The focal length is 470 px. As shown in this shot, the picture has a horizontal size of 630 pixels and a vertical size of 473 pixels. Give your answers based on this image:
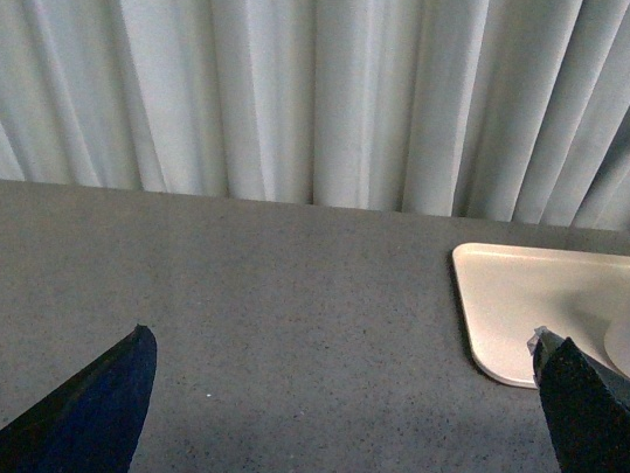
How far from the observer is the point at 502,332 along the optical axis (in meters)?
0.47

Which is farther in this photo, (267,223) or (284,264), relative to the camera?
(267,223)

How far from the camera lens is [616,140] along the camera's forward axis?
61.0cm

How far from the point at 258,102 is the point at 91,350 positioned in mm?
372

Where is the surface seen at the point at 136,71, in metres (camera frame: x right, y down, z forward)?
(-0.234, -0.215, 0.603)

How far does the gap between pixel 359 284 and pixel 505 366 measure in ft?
0.58

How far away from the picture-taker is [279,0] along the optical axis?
0.57 m

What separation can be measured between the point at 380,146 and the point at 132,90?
1.147ft

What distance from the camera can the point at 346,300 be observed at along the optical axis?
20.07 inches

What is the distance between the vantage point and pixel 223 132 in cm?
66.9

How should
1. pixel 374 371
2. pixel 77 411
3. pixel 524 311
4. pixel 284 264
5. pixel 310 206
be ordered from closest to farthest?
1. pixel 77 411
2. pixel 374 371
3. pixel 524 311
4. pixel 284 264
5. pixel 310 206

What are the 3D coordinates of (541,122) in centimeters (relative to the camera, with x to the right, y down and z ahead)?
(28.5, -14.4, 59.7)

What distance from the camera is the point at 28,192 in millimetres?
738

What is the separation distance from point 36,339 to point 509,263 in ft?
1.76

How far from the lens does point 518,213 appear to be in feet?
2.25

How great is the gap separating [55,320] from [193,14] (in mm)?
406

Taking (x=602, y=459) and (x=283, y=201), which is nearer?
(x=602, y=459)

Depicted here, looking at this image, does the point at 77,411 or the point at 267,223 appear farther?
the point at 267,223

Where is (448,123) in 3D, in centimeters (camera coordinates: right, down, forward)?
(17.1, -14.5, 60.7)

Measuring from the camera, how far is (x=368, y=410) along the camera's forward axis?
0.38m

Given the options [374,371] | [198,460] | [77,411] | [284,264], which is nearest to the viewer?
[77,411]

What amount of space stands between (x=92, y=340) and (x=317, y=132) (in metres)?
0.39

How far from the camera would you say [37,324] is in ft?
1.50
